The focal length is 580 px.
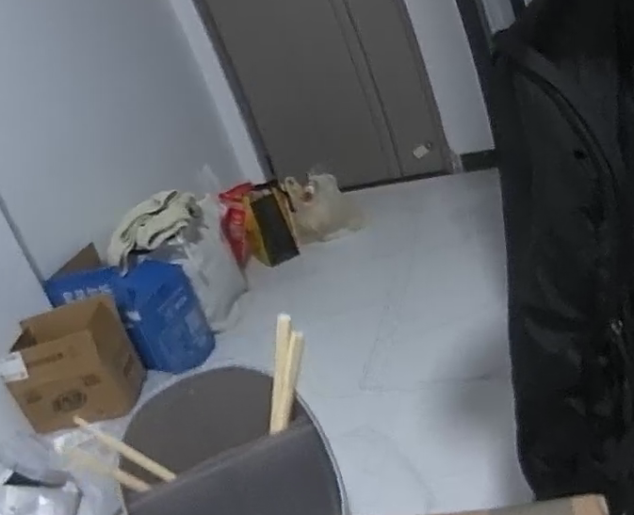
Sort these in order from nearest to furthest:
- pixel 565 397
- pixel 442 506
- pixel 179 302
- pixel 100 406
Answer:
pixel 565 397, pixel 442 506, pixel 100 406, pixel 179 302

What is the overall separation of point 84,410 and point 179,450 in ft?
3.24

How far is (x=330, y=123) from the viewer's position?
258.3 cm

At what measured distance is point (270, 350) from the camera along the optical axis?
1538 millimetres

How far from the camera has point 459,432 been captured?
3.482 ft

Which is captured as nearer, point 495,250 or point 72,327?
point 72,327

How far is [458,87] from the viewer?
234.9 cm

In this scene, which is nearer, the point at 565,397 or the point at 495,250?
the point at 565,397

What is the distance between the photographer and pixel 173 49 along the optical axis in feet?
7.63

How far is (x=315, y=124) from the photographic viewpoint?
260.3cm

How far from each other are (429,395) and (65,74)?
140.0cm

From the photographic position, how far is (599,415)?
40.4cm

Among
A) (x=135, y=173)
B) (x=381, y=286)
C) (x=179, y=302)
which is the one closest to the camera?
(x=179, y=302)

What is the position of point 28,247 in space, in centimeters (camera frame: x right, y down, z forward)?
(-73.7, -4.5, 136.9)

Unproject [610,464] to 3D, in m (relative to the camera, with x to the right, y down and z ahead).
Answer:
(0.245, 0.148, 0.401)

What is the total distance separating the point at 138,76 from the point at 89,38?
10.90 inches

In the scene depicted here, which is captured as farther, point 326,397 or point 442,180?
point 442,180

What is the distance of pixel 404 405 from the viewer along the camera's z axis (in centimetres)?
118.4

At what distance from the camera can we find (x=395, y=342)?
141.7cm

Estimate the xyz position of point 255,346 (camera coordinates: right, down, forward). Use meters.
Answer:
(-0.168, 0.244, 1.576)

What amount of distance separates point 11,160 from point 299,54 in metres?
1.47

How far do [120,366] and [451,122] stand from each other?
1.81 meters

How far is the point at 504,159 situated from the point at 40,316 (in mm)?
1141
